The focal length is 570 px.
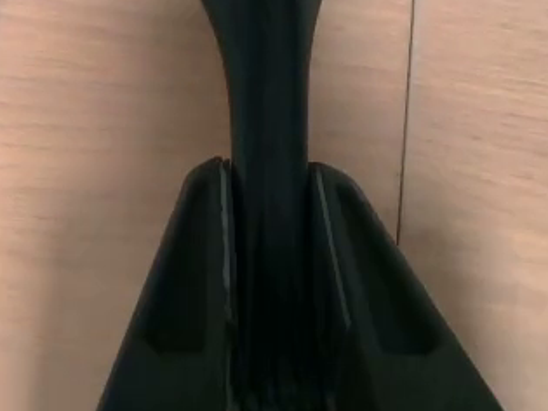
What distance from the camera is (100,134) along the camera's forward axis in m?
0.165

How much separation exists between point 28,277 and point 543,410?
136mm

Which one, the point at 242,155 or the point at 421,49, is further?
the point at 421,49

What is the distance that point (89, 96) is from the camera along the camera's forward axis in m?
0.168

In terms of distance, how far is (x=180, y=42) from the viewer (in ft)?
0.571

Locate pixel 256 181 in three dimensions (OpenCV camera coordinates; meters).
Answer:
(-0.004, -0.005, 0.124)

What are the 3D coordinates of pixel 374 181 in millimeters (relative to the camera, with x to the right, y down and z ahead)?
(28, -7, 166)

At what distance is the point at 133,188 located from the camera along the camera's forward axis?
0.525ft

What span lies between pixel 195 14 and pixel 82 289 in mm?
91

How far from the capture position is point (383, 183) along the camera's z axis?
166 mm

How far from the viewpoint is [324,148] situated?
169 millimetres

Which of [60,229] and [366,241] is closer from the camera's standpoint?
[366,241]

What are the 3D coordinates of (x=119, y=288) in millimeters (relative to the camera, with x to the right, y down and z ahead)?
(-42, 22, 150)

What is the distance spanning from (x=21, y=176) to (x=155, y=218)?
0.138ft

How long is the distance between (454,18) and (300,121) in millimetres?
91

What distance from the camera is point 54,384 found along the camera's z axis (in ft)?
0.461

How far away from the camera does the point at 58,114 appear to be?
166 mm

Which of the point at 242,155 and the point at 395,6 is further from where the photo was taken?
the point at 395,6

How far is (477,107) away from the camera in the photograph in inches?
7.02

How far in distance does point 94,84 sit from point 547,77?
140 mm
